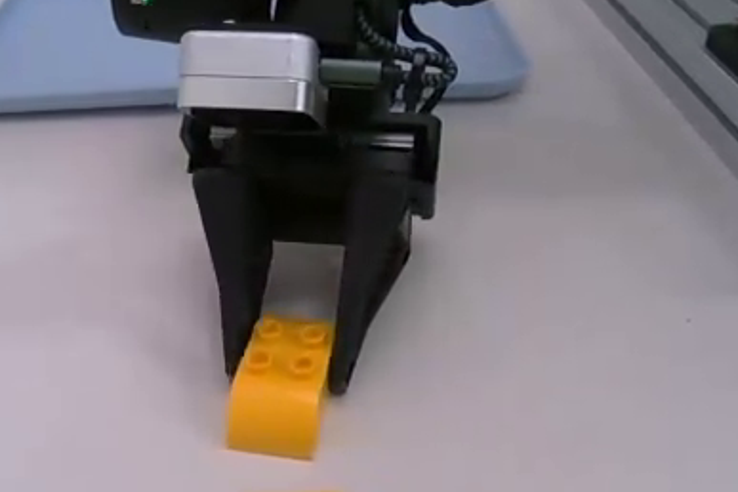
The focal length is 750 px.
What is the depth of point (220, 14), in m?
0.27
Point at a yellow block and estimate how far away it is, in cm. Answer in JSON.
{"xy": [275, 405], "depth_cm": 25.8}
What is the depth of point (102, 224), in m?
0.37
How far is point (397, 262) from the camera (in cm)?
30.1
